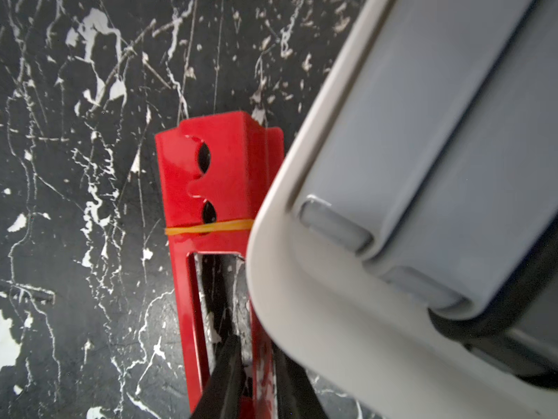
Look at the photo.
Query: Does the surface at (79, 52) lie farther from the camera than the red pliers near (217, 189)? Answer yes or no.
Result: Yes
Query: Tell me the distance from the camera to the table near (25, 182). Report lengths in inches.
Result: I'd say 4.5 inches.
Query: How far does the camera sit from the surface at (102, 159)? Report lengths in inches.
Result: Somewhere near 4.3 inches.
Query: distance from camera to the surface at (420, 344)? Report lengths in inches.
Result: Maybe 3.8 inches.
Query: Is it more than 2.6 inches from the camera to the surface at (104, 200)? Answer yes or no.
Result: Yes
Query: depth of the surface at (62, 271)
Report lengths in inches.
Result: About 4.6 inches.
